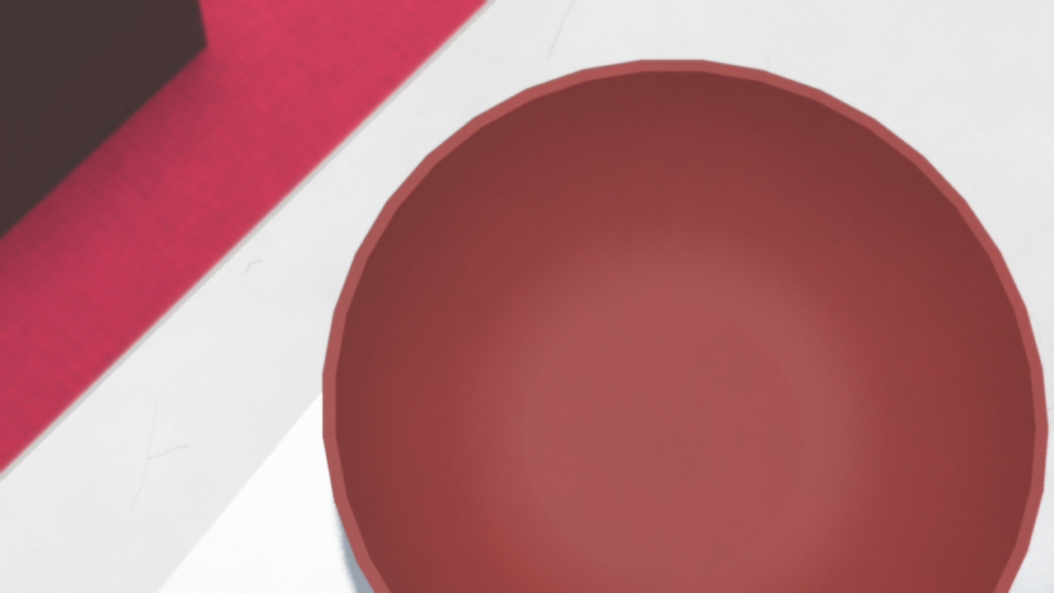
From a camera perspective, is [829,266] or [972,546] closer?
[972,546]

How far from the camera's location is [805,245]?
488 millimetres

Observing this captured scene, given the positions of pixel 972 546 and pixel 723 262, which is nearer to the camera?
pixel 972 546

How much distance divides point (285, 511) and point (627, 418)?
0.280 feet

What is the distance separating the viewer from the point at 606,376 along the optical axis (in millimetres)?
486

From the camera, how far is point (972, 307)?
0.467m

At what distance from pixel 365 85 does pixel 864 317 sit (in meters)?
0.853

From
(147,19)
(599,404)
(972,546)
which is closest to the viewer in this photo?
(972,546)

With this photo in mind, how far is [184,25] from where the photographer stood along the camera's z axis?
1.242 metres

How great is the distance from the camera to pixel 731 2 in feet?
1.703

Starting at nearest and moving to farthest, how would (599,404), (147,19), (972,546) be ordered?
1. (972,546)
2. (599,404)
3. (147,19)

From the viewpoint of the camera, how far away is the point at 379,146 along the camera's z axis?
0.501 m

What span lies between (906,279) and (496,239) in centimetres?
9.9

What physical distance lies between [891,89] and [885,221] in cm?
5.4

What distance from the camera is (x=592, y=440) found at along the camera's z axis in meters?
0.482

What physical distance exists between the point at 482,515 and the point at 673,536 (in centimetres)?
4.6

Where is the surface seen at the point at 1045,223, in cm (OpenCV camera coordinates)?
(13.3, -1.9, 51.0)

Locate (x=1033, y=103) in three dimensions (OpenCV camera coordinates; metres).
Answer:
(0.132, -0.050, 0.519)

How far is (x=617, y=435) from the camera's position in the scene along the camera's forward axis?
0.483 m

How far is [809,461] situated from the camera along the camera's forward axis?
0.485 m

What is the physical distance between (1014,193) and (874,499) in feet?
0.304

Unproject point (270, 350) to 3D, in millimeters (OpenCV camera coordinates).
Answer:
(-62, 13, 486)
